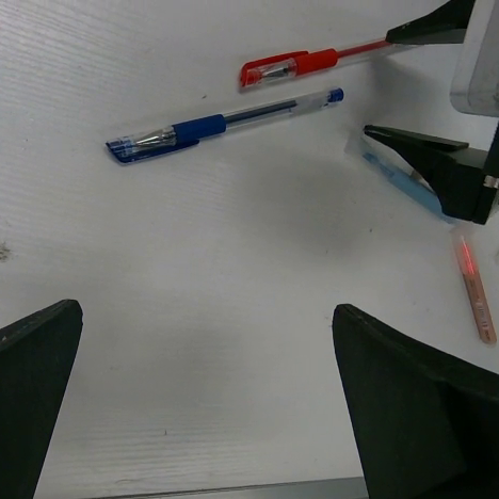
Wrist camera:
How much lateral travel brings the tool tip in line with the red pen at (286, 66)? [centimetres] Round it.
right 4 centimetres
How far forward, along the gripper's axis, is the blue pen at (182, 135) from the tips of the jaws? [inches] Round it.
approximately 4 inches
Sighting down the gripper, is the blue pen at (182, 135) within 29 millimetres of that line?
yep
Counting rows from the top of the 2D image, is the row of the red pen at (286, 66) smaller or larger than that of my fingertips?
smaller
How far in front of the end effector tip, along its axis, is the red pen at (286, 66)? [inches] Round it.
approximately 6 inches
